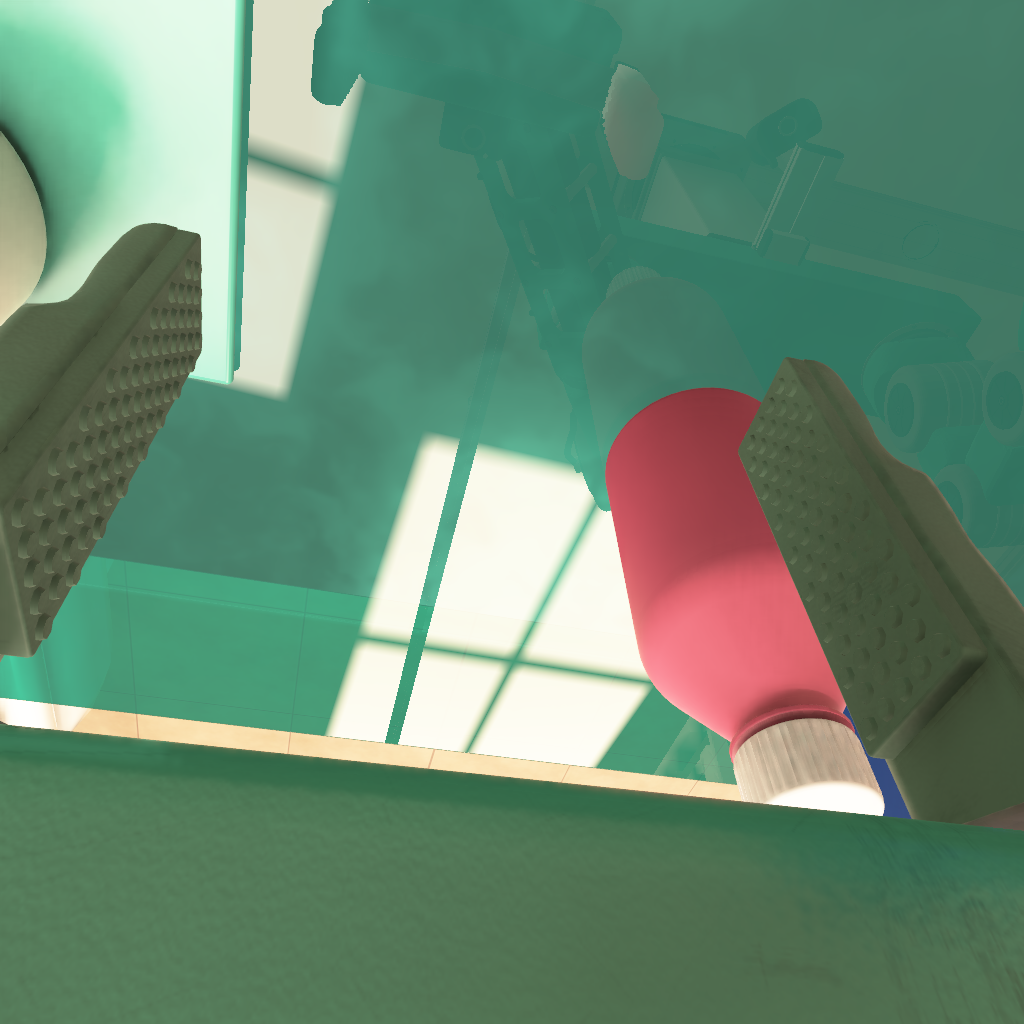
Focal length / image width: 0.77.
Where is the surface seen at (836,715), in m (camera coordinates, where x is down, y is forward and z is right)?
(0.044, 0.175, 0.071)

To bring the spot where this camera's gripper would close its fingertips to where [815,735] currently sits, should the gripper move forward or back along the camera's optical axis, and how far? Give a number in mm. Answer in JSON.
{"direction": "forward", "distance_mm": 25}

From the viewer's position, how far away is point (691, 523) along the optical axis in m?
0.20

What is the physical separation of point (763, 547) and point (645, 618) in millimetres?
34

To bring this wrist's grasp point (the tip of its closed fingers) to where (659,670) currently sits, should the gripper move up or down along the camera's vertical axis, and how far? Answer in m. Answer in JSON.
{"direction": "down", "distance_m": 0.068}

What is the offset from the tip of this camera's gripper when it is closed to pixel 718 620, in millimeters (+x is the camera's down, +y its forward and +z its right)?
(54, 43, 51)

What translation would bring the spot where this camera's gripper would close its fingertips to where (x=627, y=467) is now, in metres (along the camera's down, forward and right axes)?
(0.015, 0.098, 0.037)

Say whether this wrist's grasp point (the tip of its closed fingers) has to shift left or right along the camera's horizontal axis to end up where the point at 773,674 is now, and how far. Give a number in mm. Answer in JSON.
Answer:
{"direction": "right", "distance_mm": 61}

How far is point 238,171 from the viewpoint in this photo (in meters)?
0.20

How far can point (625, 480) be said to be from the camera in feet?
0.79

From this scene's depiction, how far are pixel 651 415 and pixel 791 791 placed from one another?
12.1 centimetres

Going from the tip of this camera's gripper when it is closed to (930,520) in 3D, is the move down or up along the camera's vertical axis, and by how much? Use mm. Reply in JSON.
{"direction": "down", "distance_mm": 30}

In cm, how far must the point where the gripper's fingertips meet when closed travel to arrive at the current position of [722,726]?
10.6

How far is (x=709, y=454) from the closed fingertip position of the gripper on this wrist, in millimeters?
97

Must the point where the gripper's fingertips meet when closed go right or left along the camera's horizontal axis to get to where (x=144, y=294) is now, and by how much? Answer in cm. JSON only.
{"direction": "left", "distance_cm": 4.7}

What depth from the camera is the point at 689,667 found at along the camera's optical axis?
192 mm

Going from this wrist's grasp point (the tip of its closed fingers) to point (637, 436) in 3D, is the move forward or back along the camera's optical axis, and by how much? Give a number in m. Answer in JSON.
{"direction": "forward", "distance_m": 0.101}

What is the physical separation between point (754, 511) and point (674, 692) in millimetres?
50

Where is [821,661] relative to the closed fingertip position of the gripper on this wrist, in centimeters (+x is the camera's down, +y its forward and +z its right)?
(6.2, 3.8, 7.3)

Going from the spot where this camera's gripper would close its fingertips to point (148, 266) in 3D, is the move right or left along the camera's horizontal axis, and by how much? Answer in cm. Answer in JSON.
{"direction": "left", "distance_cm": 5.0}
